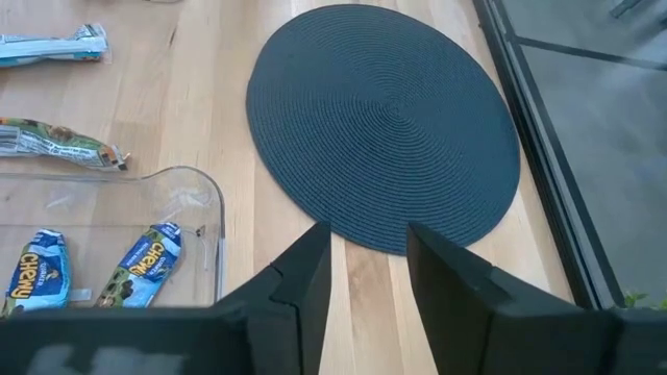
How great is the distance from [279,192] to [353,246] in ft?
0.32

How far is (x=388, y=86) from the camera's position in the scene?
460 millimetres

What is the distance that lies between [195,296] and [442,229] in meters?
0.27

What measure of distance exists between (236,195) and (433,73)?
0.34 metres

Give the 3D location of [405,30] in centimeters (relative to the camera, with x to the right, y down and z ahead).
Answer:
(11.4, -23.9, 51.9)

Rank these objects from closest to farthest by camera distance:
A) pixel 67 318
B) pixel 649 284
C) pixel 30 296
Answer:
pixel 67 318 < pixel 30 296 < pixel 649 284

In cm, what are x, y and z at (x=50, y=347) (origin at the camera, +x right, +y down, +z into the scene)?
(-3.0, 1.7, 3.5)

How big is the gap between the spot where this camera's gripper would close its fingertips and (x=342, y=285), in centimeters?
24.2

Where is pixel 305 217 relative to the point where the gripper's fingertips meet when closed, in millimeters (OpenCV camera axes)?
(-38, 15, 246)

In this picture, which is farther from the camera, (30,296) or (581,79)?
(581,79)

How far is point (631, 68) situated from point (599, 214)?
149.6 centimetres

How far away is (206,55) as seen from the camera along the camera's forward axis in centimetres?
40.0

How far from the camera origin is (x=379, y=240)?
0.37 m

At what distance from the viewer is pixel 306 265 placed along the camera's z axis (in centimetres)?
7.5

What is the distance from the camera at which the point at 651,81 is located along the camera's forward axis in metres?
2.52

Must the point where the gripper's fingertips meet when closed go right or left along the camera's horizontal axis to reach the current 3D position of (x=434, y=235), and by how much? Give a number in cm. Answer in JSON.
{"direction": "right", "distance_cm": 1.8}

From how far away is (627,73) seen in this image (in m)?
2.48

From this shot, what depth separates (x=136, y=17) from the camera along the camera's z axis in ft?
1.29

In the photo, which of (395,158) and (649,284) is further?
(649,284)

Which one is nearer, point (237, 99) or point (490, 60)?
point (237, 99)

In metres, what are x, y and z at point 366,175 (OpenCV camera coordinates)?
(0.040, -0.011, 0.394)

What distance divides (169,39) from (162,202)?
8.08 inches

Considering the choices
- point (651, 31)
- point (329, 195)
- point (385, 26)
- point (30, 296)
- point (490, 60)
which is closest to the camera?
point (30, 296)

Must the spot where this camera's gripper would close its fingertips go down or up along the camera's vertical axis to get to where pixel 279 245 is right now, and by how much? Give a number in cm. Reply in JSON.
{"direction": "down", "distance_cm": 4.1}

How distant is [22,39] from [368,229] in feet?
1.27

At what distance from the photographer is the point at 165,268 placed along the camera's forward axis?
0.28 meters

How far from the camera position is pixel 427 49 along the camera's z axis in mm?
516
